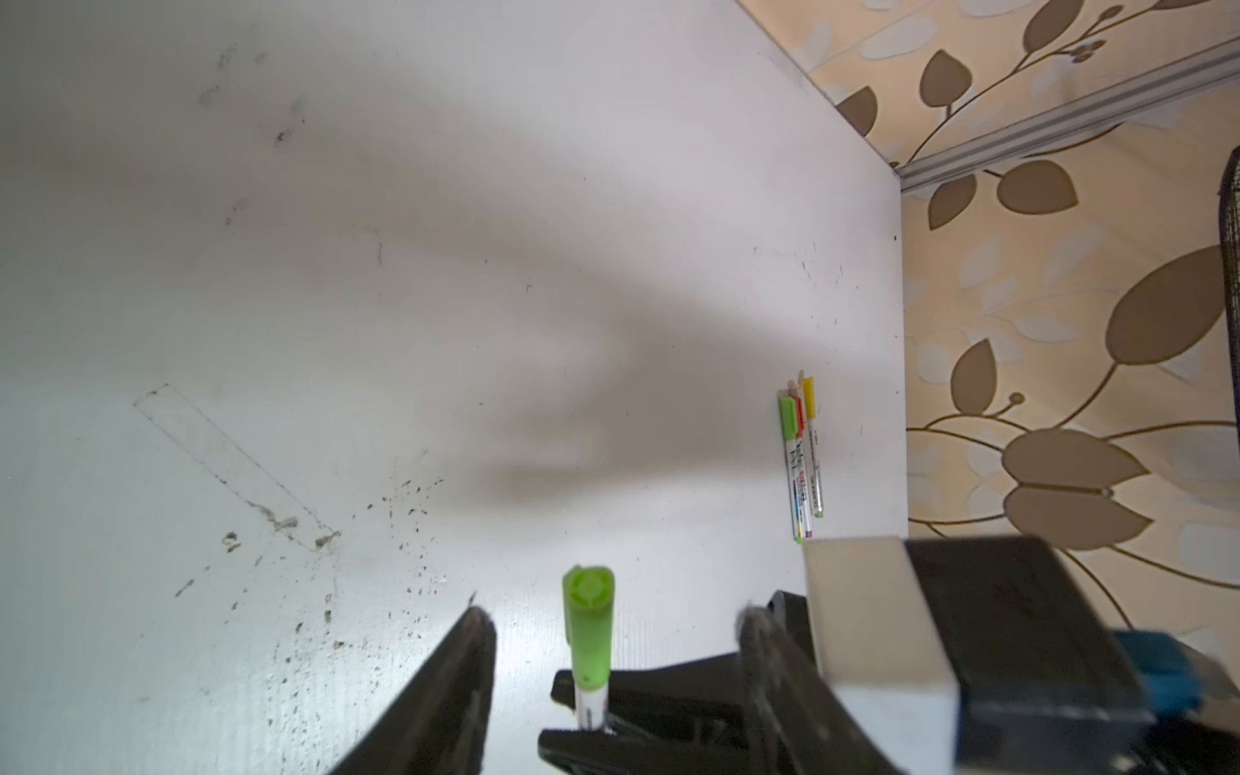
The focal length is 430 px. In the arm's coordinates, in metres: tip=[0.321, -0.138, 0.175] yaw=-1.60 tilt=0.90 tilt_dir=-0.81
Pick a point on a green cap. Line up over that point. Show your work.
Green cap: at (590, 624)
Spot straight below the gripper: (406, 527)
Offset right in the picture ≈ -0.002 m
Offset up in the picture ≈ -0.001 m
Picture right, in the arm's axes = (cos(yaw), sin(yaw)) = (cos(-1.60), sin(-1.60)) = (-0.029, -1.000)
Picture up, in the arm's axes = (-sin(yaw), cos(yaw)) = (1.000, -0.029)
Move = offset right · picture right + offset up · picture up = -0.002 · (-0.029, -1.000) + (-0.001) · (1.000, -0.029) = (-0.001, 0.002) m
Target = tip + move = (0.321, -0.138) + (-0.001, 0.002) = (0.320, -0.136) m
Length of the move = √((-0.001)² + 0.002²) = 0.002 m
Lined up before moving (within 0.02 m)? 0.002 < 0.02, so yes
